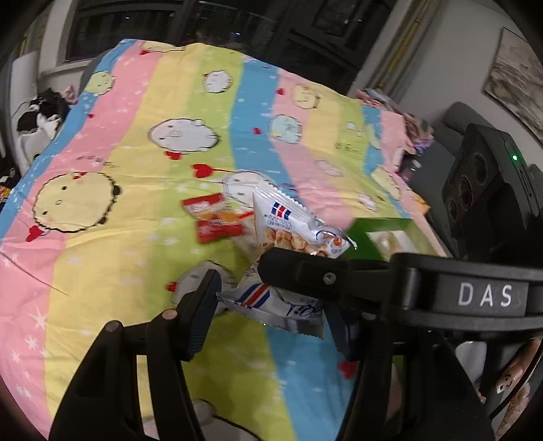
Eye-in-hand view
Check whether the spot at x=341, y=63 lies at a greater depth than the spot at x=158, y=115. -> yep
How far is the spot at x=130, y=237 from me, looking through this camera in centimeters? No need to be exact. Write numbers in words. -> twenty centimetres
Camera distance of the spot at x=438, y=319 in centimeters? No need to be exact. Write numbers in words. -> three centimetres
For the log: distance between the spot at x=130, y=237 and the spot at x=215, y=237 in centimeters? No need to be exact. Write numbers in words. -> eleven centimetres
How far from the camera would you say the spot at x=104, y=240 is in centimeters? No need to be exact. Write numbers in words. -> eighteen centimetres
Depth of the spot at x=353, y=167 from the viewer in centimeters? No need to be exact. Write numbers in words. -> sixty-three centimetres
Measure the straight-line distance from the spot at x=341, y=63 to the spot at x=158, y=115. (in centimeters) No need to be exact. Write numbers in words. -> one hundred thirty-one centimetres
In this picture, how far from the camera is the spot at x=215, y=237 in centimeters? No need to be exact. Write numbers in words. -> twenty-four centimetres
